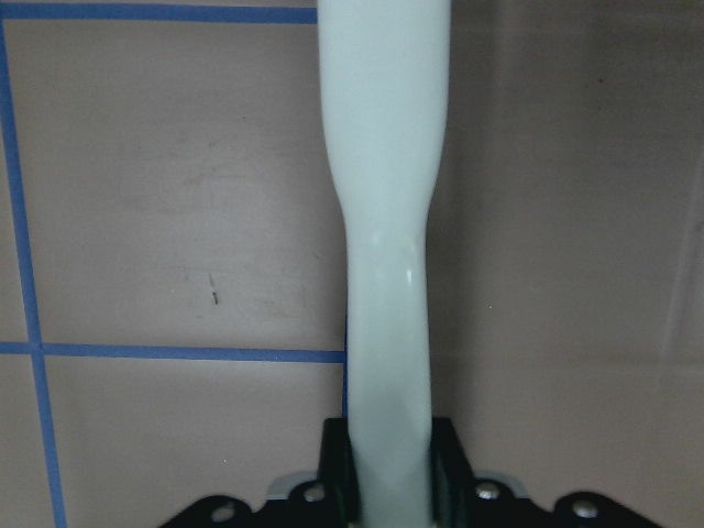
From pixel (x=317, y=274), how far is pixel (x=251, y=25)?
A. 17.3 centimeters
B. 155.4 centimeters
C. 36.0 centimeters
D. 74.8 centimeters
A. 17.3 centimeters
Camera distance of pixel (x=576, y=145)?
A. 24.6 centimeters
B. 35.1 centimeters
B. 35.1 centimeters
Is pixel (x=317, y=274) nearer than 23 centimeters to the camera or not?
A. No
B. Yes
A. No
